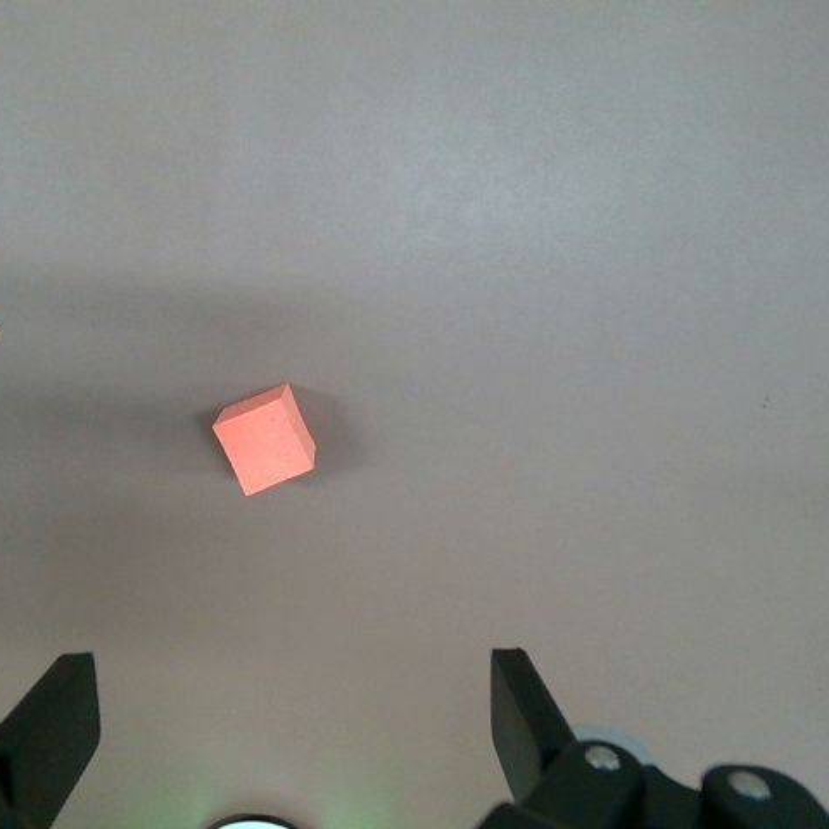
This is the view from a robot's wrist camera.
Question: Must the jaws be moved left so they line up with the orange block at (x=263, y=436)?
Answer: yes

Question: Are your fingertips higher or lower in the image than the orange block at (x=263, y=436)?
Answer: lower

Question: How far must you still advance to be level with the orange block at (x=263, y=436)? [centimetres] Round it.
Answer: 36cm

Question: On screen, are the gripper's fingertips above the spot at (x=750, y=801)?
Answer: yes

